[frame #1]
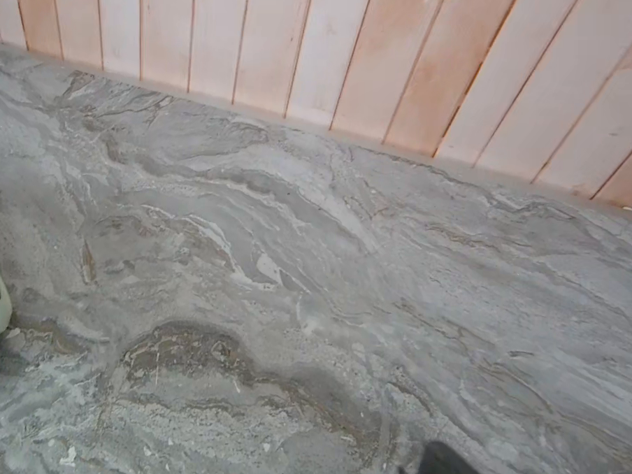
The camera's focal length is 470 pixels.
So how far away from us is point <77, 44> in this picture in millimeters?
~630 millimeters
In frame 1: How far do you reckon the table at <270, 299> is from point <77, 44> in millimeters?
~481 millimeters
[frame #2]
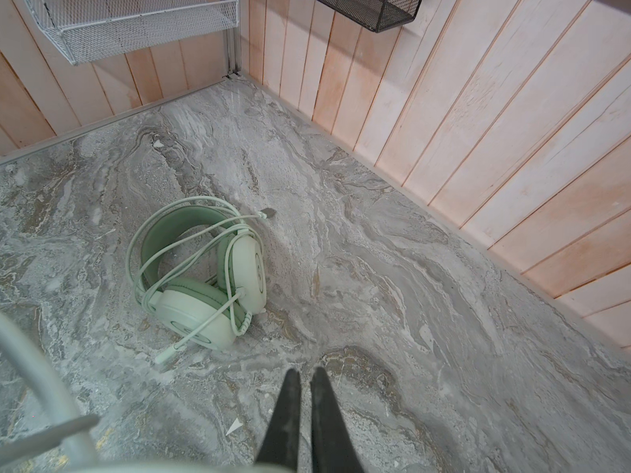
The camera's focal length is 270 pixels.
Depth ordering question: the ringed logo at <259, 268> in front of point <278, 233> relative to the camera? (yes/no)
yes
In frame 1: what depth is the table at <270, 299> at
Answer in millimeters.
~469 millimeters
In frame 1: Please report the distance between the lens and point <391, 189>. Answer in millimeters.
~600 millimeters
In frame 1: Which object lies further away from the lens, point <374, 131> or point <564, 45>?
point <374, 131>
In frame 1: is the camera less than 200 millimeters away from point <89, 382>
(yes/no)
no
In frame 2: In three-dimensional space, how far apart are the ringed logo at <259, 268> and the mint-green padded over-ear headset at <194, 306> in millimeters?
~87 millimeters
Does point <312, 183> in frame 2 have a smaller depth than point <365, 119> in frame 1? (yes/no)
yes
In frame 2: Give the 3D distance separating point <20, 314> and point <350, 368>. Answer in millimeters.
~435 millimeters
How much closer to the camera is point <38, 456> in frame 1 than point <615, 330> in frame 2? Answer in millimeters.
162 millimeters
